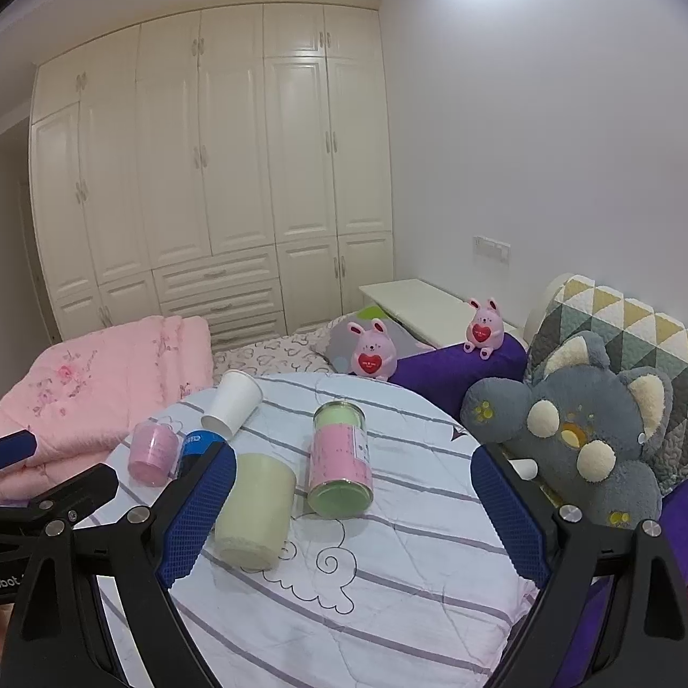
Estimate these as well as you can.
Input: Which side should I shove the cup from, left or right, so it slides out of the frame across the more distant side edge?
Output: left
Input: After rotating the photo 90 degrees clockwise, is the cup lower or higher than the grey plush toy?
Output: higher
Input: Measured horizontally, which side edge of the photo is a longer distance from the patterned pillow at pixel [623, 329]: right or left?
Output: left
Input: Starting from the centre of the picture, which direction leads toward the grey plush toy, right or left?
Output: right
